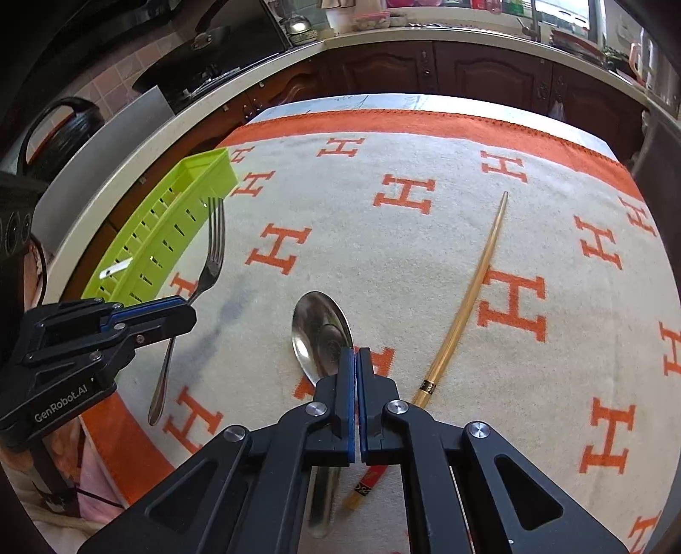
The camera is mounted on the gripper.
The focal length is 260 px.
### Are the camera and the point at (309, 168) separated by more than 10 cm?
Yes

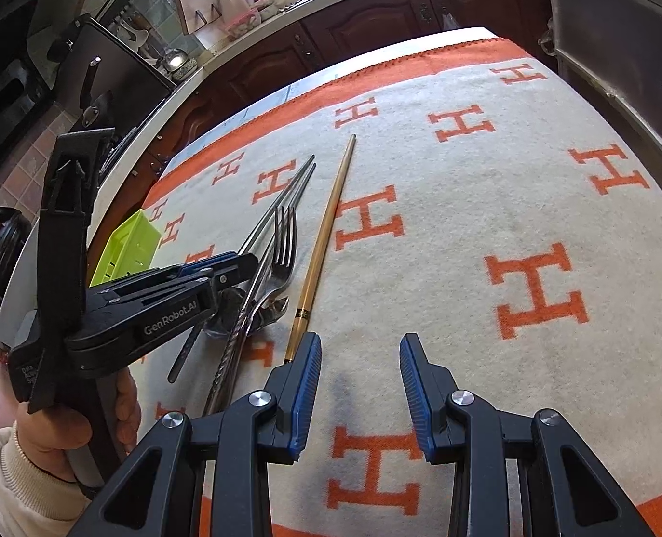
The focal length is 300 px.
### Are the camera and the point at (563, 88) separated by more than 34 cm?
No

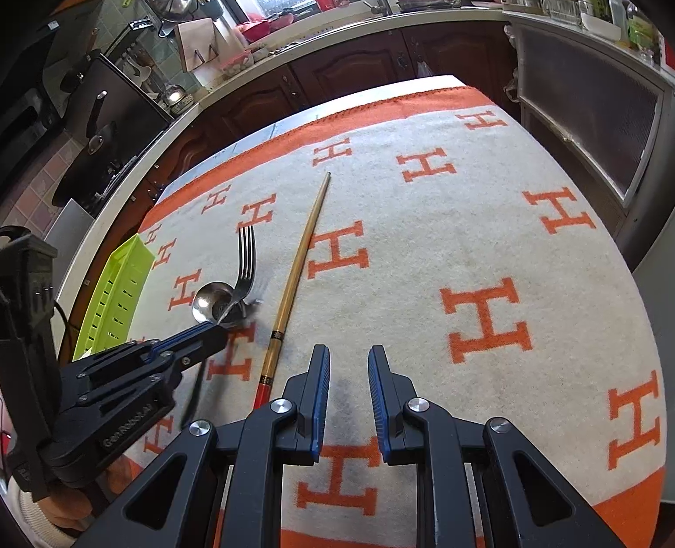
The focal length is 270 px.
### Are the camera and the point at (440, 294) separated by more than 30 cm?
No

